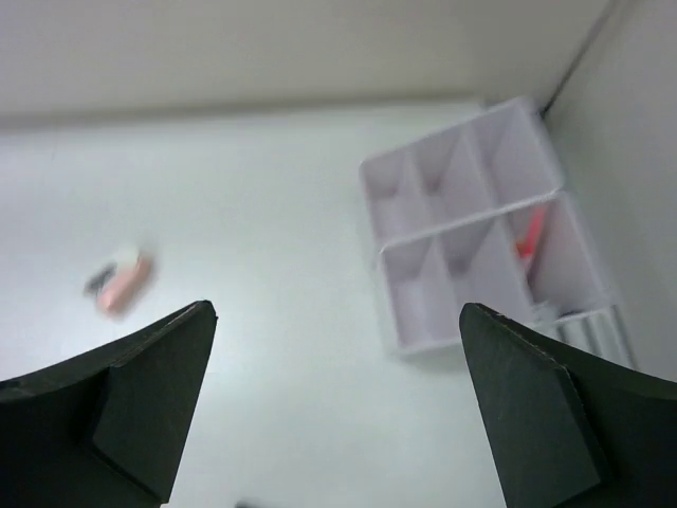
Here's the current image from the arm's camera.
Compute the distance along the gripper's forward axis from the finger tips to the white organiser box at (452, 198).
10.2 inches
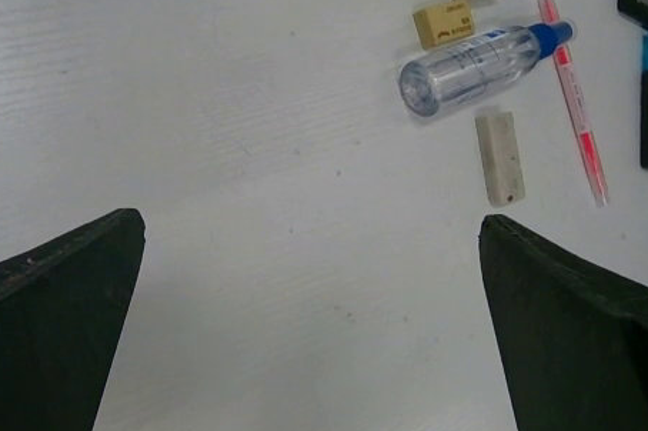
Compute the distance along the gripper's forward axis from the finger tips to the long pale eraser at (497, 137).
5.5 inches
